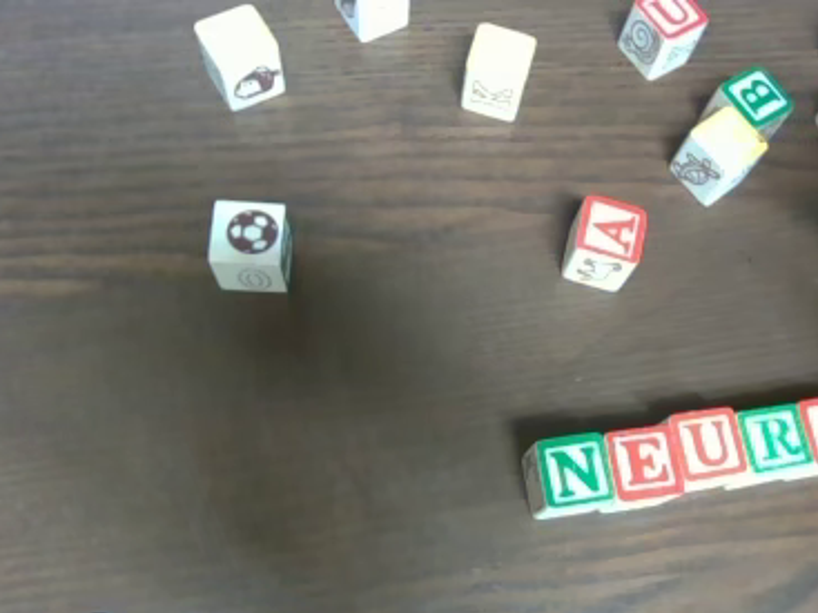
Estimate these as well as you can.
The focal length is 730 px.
Query: Would 'it's to the left of the green-lettered block located at (x=567, y=460)' be a correct hint for locating the cube located at (x=250, y=237) in this photo?
Result: yes
Query: After a horizontal flip (left swapped with right), which half of the image would the cube located at (x=250, y=237) be in, right or left?
Result: right
